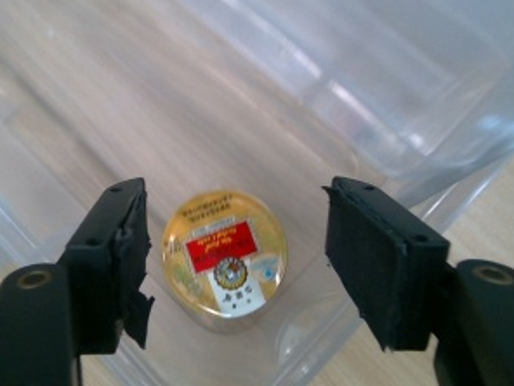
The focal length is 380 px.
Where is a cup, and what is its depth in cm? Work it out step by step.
Pixel: (226, 256)
Edge pixels: (177, 210), (270, 303)
Size in the image = √((270 − 177)² + (303 − 210)²) = 132 px
True size ≈ 7.0 cm
Depth = focal length × true size / size in the image = 380 × 7.0 / 132 = 20.2 cm
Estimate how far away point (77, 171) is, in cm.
24.7
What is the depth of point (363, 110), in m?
0.23
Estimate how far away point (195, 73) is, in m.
0.25
